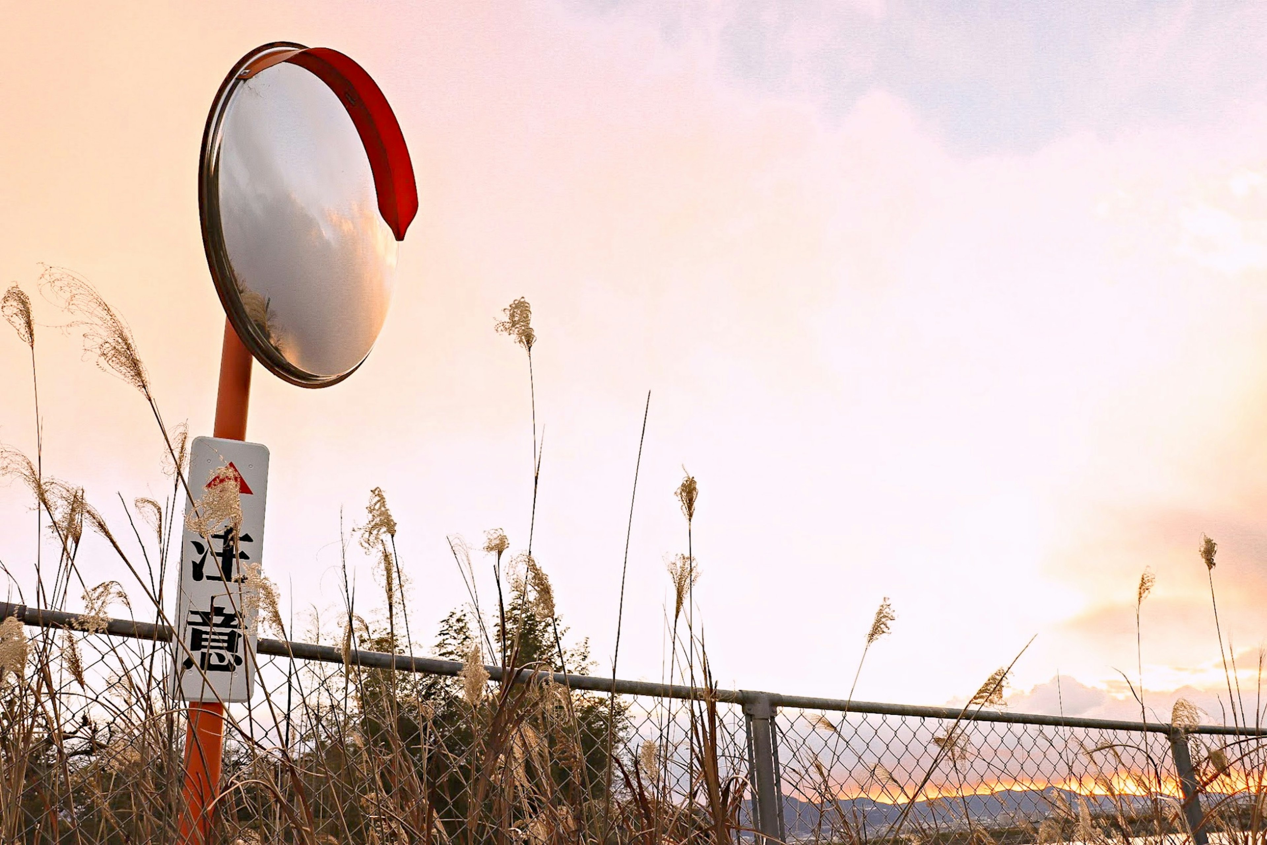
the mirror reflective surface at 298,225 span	0.75 m.
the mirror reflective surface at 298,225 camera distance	2.82 m.
